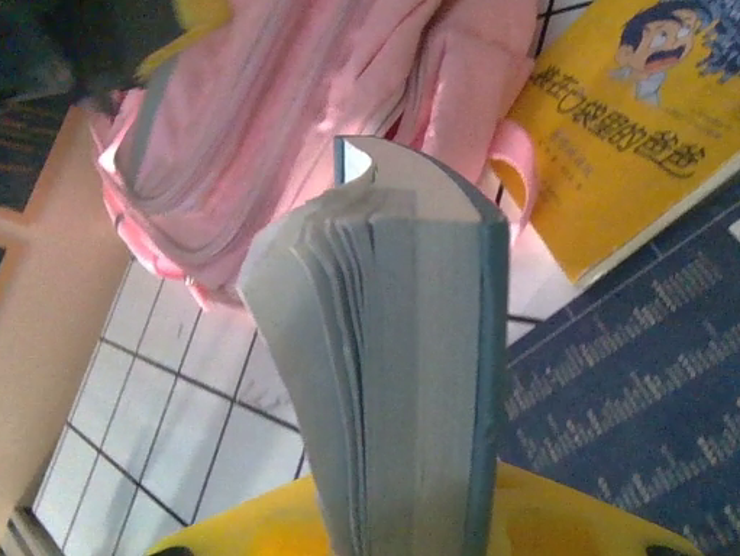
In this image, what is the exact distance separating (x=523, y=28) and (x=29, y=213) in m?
0.60

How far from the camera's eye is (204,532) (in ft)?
0.23

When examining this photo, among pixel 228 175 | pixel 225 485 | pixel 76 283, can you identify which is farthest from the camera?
pixel 76 283

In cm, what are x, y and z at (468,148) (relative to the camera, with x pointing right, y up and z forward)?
(5.1, 6.7, 29.5)

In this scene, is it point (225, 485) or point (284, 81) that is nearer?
point (284, 81)

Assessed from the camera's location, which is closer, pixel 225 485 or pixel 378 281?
pixel 378 281

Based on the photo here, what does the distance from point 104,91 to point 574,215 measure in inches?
9.96

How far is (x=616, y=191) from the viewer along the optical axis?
0.875 ft

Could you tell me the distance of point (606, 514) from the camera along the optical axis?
0.223 feet

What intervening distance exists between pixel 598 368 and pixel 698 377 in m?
0.04

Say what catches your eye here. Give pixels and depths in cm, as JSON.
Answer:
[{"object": "bag", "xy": [303, 67], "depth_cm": 31.6}]

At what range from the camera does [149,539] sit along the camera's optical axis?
475 millimetres

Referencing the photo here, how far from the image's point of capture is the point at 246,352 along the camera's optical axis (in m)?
0.47

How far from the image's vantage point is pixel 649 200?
0.25 m

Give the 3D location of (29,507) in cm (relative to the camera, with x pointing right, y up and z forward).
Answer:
(-38.9, -26.3, 67.5)

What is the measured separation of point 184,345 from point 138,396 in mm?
81

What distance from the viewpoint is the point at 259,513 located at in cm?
7.3

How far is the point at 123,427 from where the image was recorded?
570mm
